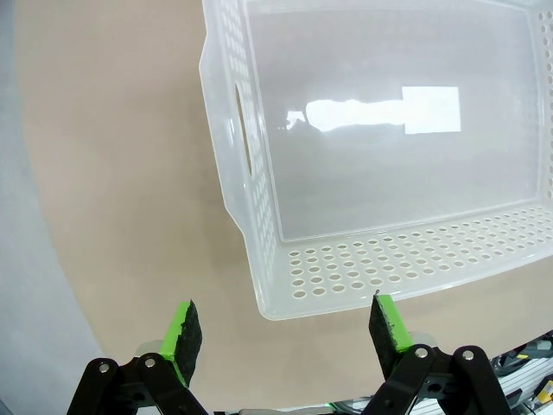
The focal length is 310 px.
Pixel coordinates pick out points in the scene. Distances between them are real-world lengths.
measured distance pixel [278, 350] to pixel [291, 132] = 19.9 cm
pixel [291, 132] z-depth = 21.4 cm
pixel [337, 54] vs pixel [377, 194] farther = pixel [377, 194]
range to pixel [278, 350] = 28.0 cm
